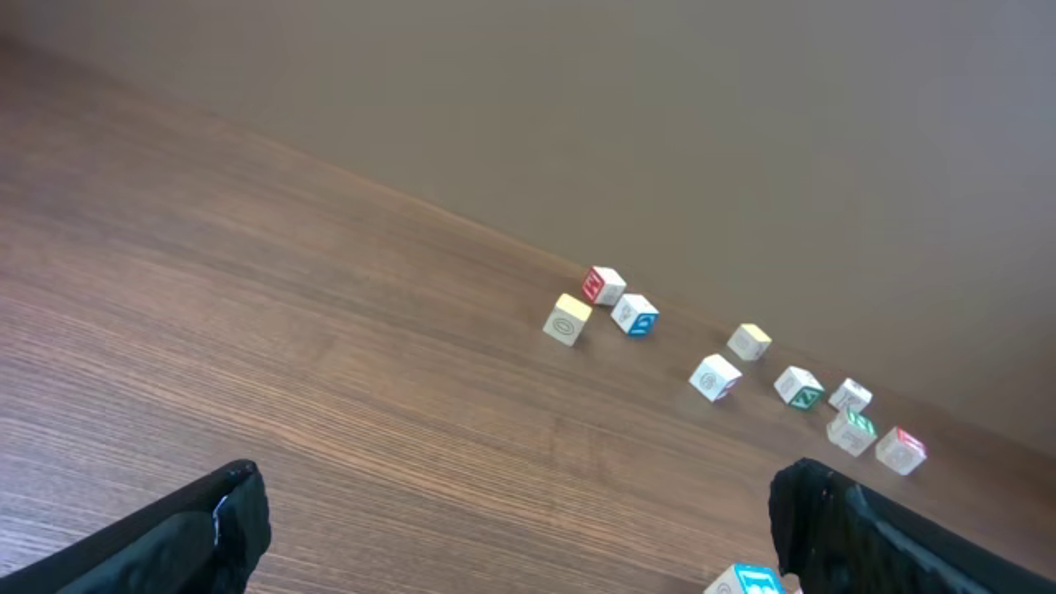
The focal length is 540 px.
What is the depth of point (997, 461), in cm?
66.1
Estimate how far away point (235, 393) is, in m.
0.296
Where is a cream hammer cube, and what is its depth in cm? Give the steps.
Location: (797, 385)
Edges: (783, 373), (813, 403)
Span in pixels = sqrt((813 - 783)^2 + (403 - 373)^2) = 42 px
Physical span ≈ 4.3 cm
Distance from the camera = focal length * physical span / span in pixels = 540 * 4.3 / 42 = 55.3 cm
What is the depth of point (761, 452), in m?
0.460
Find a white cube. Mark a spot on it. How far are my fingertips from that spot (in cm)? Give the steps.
Where the fingertips would meet: pixel (525, 488), depth ≈ 9.5 cm
White cube: pixel (716, 377), depth ≈ 49.8 cm
Ahead = object depth - fingertip depth = 49.8 - 9.5 = 40.3 cm
Right of the fingertips ≈ 17.4 cm
Down from the fingertips ≈ 3.9 cm
Distance = sqrt(ahead^2 + right^2 + down^2) = sqrt(40.3^2 + 17.4^2 + 3.9^2) = 44.1 cm
